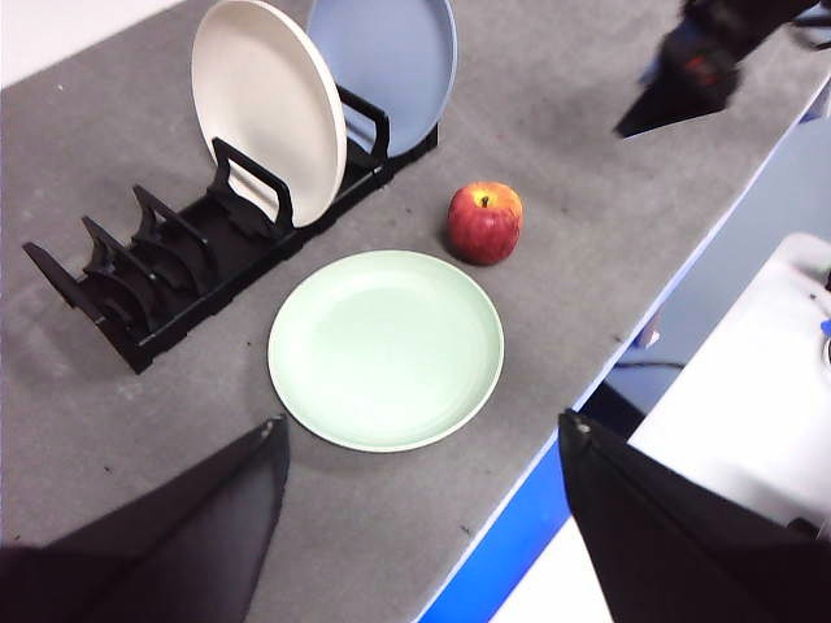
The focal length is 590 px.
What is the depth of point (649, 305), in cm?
55.1
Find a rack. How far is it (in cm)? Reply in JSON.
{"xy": [146, 291], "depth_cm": 53.4}
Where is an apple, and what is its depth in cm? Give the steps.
Location: (486, 208)
Edge pixels: (485, 182), (485, 264)
Span in pixels = 264 - 182 = 82 px
True span ≈ 7.6 cm
Depth = focal length × true span / span in pixels = 590 × 7.6 / 82 = 54.7 cm
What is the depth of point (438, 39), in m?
0.568
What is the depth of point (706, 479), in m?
0.456
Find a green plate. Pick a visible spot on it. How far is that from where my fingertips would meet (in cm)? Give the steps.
Where the fingertips would meet: at (424, 431), depth ≈ 13.3 cm
Green plate: at (387, 343), depth ≈ 52.2 cm
Ahead = object depth - fingertip depth = 52.2 - 13.3 = 38.9 cm
Right of the fingertips ≈ -3.3 cm
Down from the fingertips ≈ 0.1 cm
Total distance = √(ahead² + right² + down²) = √(38.9² + (-3.3)² + 0.1²) = 39.0 cm
